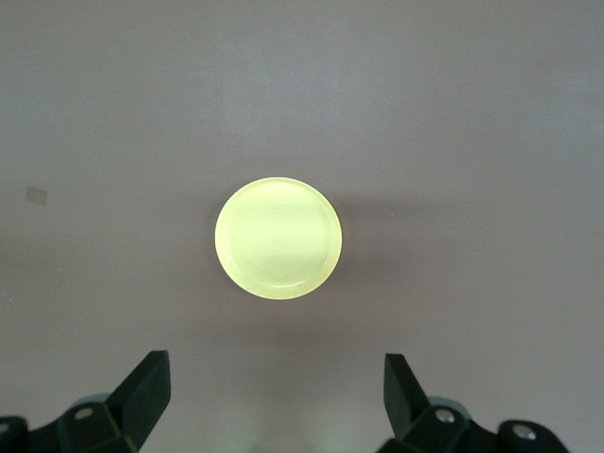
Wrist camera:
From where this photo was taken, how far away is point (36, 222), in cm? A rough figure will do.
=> Around 54 centimetres.
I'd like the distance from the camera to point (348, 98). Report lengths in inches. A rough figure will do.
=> Around 19 inches.
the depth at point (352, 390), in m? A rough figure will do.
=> Around 0.60 metres.
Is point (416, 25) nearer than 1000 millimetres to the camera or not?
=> Yes.
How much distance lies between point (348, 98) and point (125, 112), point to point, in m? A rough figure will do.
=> Around 0.31 metres.
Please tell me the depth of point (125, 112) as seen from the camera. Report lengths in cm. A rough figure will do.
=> Around 50 centimetres.
